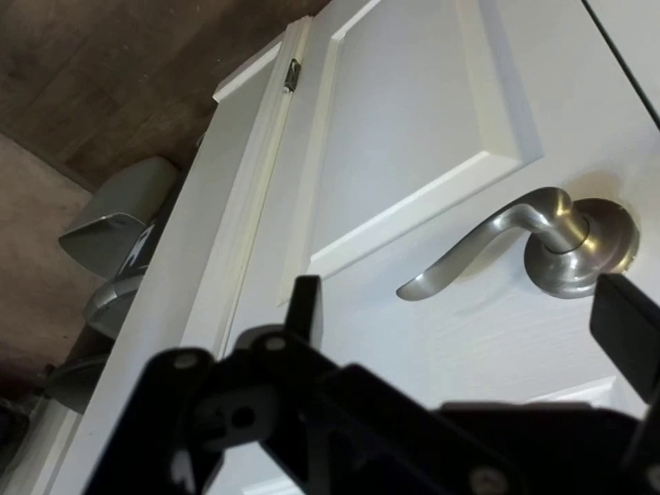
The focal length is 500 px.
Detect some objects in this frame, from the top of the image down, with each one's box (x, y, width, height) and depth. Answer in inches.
- metal door hinge: [284, 58, 17, 34], 36.7 in
- silver door handle: [396, 187, 243, 114], 11.0 in

